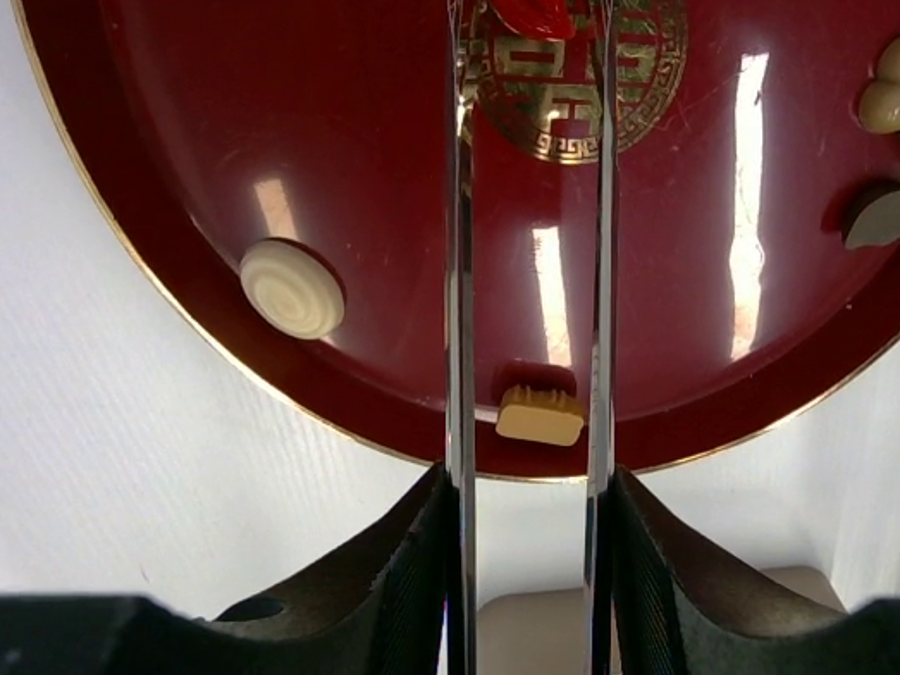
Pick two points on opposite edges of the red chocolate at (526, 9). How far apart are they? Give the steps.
Physical size ≈ 2.2 cm
Endpoints: (493, 9), (567, 9)
Size in the image = 567 − 493 = 74 px
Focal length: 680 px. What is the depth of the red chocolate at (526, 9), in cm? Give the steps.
Distance from the camera = focal length × physical size ÷ size in the image = 680 × 2.2 ÷ 74 = 20.2 cm
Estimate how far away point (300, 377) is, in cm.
24.3
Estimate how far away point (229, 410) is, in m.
0.267
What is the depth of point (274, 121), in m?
0.214
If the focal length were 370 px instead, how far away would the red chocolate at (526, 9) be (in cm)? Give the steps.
Distance from the camera = focal length × physical size ÷ size in the image = 370 × 2.2 ÷ 74 = 11.0 cm
